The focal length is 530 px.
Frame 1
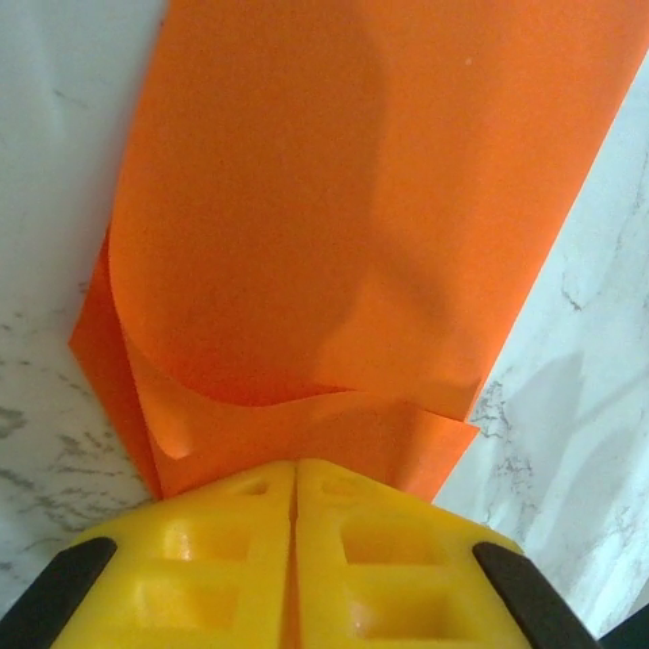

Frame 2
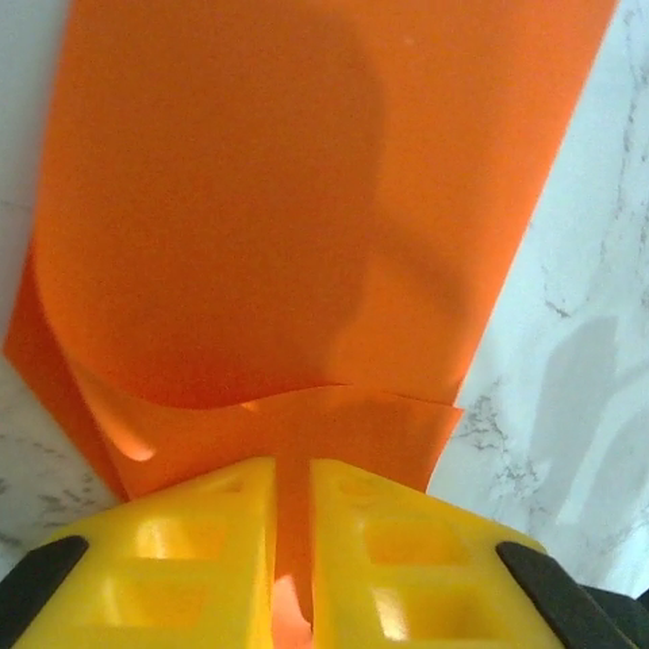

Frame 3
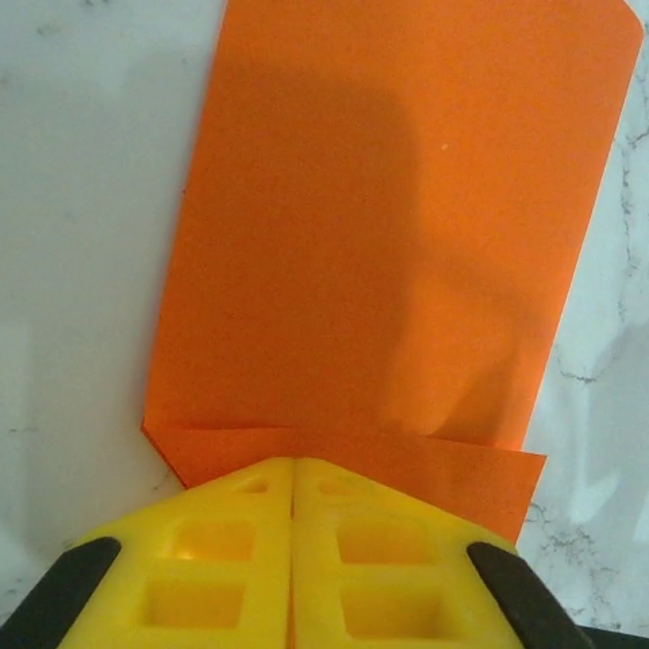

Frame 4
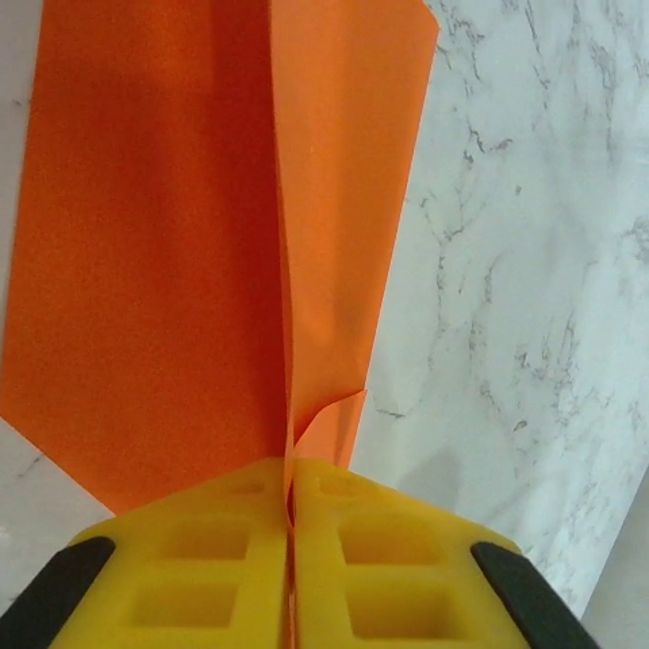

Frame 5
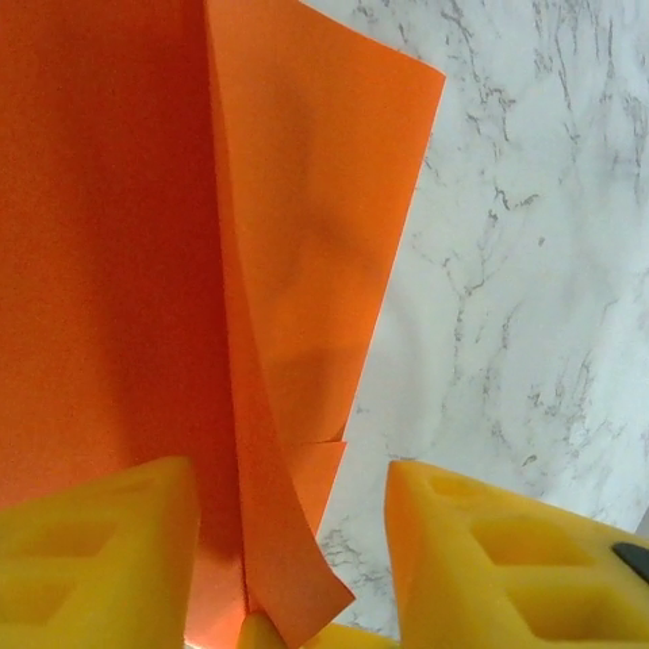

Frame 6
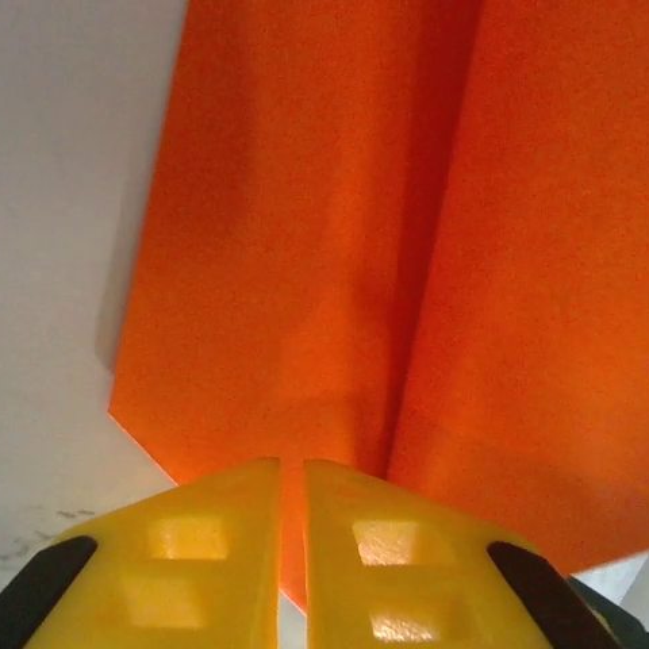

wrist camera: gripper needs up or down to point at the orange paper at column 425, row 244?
Up.
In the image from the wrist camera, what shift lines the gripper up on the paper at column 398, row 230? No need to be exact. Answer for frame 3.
Right by 18 mm, up by 40 mm.
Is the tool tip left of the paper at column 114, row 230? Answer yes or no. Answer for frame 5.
No.
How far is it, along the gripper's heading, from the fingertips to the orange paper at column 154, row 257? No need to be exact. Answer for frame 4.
26 mm.
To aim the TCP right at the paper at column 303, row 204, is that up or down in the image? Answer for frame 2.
Up.
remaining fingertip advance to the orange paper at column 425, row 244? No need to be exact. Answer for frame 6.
25 mm.
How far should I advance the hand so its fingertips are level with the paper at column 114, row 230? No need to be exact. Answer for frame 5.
19 mm.
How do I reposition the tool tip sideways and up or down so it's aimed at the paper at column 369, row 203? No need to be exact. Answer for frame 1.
Right by 11 mm, up by 49 mm.
